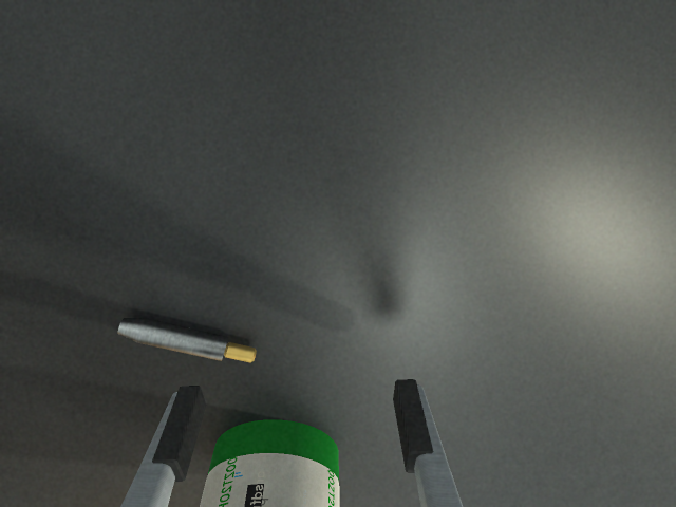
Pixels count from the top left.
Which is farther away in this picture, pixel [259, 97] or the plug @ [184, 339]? the plug @ [184, 339]
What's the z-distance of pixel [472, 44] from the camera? 8.5 centimeters
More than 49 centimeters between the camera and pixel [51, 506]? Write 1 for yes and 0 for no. 0
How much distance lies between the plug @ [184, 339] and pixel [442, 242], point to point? 9.2 centimeters
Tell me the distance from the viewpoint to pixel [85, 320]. 13.3 centimeters
